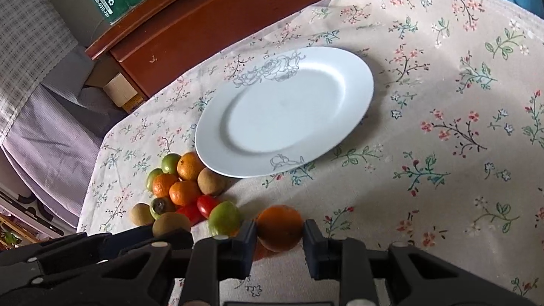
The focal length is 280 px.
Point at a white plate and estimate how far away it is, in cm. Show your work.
Location: (289, 109)
Endpoints: (200, 157), (368, 67)
Apparent size = √((368 - 200)² + (157 - 67)²) = 191 px
True size ≈ 20.2 cm
Depth = focal length · true size / apparent size = 280 · 20.2 / 191 = 29.6 cm
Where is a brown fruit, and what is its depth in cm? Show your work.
Location: (278, 223)
Endpoints: (279, 205), (279, 251)
Apparent size = 251 - 205 = 46 px
True size ≈ 2.4 cm
Depth = focal length · true size / apparent size = 280 · 2.4 / 46 = 14.6 cm
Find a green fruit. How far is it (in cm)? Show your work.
Location: (226, 218)
Endpoints: (208, 218), (241, 218)
Apparent size = 241 - 208 = 33 px
True size ≈ 2.8 cm
Depth = focal length · true size / apparent size = 280 · 2.8 / 33 = 23.8 cm
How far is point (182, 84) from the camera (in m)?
0.466
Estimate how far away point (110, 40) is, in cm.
38.6
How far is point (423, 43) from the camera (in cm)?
27.8
